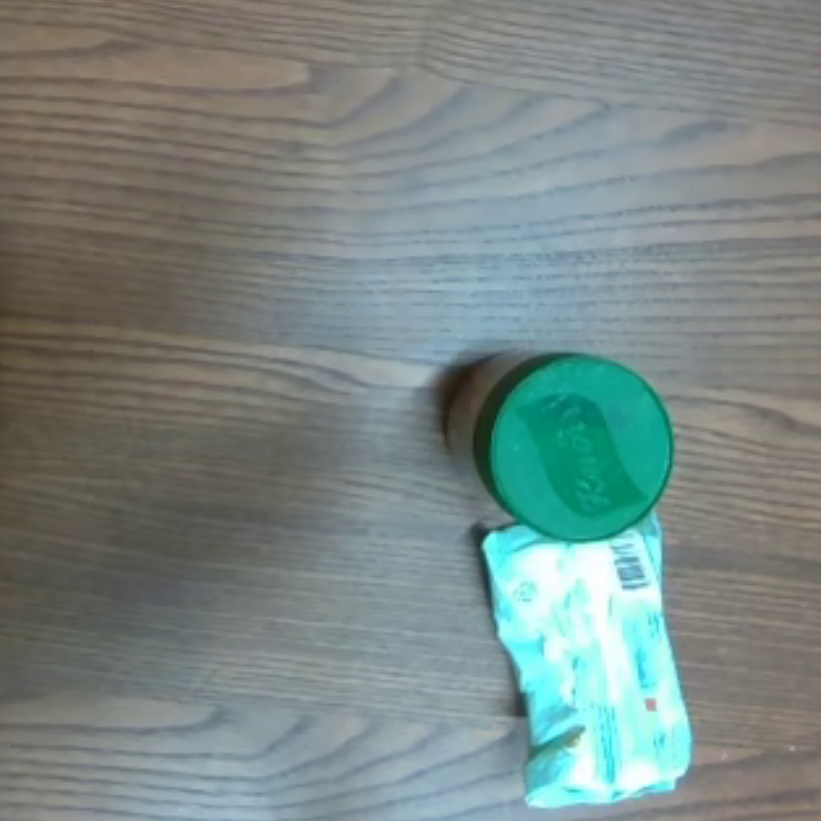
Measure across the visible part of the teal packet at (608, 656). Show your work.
Real size ≈ 6.5 cm
Opposite edges: (516, 671), (671, 647)
Size in pixels = sqrt((671 - 516)^2 + (671 - 647)^2) = 157 px
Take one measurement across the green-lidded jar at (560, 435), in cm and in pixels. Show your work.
Real size ≈ 6.3 cm
Opposite edges: (560, 354), (560, 537)
Size in pixels = 537 - 354 = 183 px
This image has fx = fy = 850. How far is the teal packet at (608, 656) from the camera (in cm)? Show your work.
Depth = focal length * real size / size in pixels = 850 * 6.5 / 157 = 35.2 cm
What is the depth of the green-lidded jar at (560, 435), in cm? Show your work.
Depth = focal length * real size / size in pixels = 850 * 6.3 / 183 = 29.3 cm
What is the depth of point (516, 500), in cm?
29.2
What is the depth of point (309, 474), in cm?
37.4
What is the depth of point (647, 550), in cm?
36.1
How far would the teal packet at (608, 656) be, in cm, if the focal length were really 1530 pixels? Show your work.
Depth = focal length * real size / size in pixels = 1530 * 6.5 / 157 = 63.3 cm
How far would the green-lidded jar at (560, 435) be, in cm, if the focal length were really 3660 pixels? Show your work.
Depth = focal length * real size / size in pixels = 3660 * 6.3 / 183 = 126.0 cm
